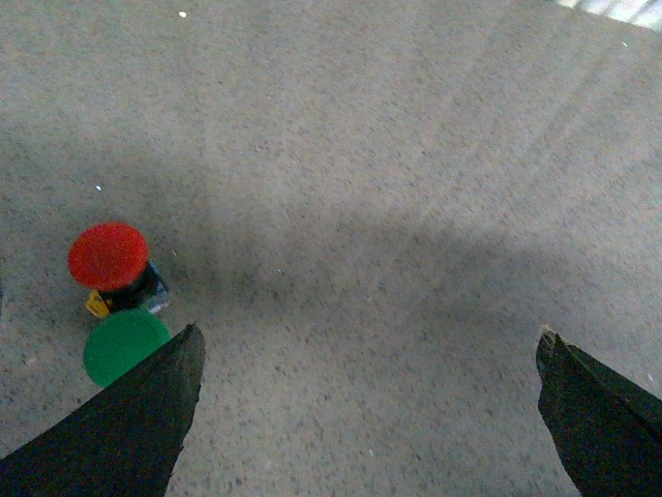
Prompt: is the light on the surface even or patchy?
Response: patchy, with soft shadows and light streaks

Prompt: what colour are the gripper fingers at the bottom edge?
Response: black

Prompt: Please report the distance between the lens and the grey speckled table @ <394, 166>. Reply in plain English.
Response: Somewhere near 33.7 centimeters.

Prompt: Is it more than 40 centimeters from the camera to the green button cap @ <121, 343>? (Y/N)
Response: N

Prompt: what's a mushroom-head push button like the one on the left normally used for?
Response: It's pressed by hand to stop or switch a machine, often as an emergency stop.

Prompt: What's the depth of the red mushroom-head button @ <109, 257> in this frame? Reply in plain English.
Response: Maybe 18.5 centimeters.

